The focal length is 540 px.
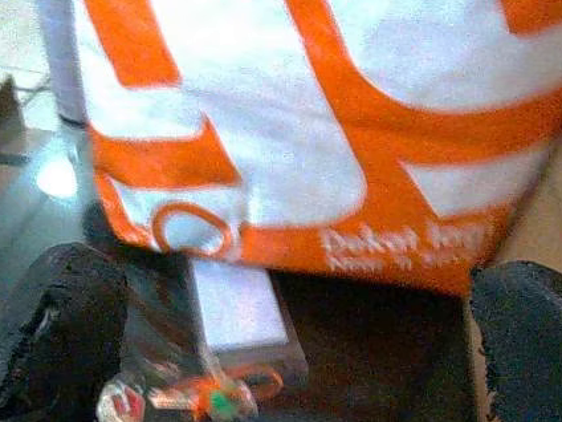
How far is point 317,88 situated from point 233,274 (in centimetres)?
13.9

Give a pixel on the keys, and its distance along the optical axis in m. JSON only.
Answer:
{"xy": [186, 398], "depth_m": 0.280}

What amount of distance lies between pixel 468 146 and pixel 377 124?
4.7 centimetres

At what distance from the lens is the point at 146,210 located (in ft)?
1.071

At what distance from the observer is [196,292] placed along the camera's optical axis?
0.328m

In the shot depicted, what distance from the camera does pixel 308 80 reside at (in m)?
0.251

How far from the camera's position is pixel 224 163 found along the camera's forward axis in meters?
0.290

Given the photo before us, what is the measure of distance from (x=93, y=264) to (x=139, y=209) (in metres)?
0.246

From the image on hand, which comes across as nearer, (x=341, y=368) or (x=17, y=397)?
(x=17, y=397)

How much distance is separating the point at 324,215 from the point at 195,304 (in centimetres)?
9.6

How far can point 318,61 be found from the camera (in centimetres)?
24.5

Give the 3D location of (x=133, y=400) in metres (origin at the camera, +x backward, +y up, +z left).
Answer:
(-0.278, -0.100, 0.079)

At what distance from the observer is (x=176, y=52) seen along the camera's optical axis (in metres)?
0.257

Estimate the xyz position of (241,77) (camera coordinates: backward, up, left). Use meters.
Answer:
(-0.256, 0.063, 0.019)

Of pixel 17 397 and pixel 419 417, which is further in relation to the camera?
pixel 419 417

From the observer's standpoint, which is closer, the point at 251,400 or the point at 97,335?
the point at 97,335

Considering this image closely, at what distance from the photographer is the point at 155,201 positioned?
1.048 feet

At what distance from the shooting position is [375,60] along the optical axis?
24.0 centimetres
